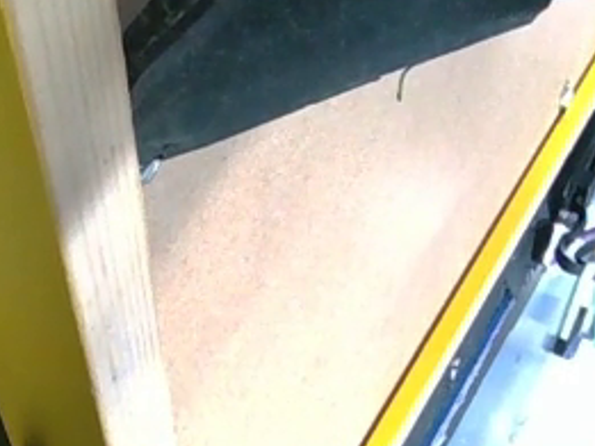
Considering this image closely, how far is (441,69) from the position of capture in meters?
0.260

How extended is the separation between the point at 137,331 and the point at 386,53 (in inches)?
1.81

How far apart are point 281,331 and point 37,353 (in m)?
0.107

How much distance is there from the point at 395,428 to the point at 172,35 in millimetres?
243

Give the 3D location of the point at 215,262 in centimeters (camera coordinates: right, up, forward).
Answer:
(-1.5, -0.7, 17.6)

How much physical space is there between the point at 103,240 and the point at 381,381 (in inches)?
8.46

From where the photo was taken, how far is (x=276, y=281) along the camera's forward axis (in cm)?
20.7

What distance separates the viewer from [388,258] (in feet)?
0.892

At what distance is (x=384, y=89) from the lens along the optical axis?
22.7 centimetres

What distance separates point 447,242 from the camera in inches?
12.86

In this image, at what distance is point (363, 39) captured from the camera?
124 mm

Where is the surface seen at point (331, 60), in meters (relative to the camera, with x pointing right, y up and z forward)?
(0.003, 0.019, 0.123)

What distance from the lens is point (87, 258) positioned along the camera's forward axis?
10.4 cm

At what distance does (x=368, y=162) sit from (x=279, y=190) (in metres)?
0.045

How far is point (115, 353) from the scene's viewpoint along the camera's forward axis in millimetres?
117

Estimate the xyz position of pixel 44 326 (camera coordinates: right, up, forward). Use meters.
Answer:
(-0.029, -0.012, 0.111)

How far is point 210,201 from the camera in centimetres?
16.6

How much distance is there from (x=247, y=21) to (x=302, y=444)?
0.172 meters
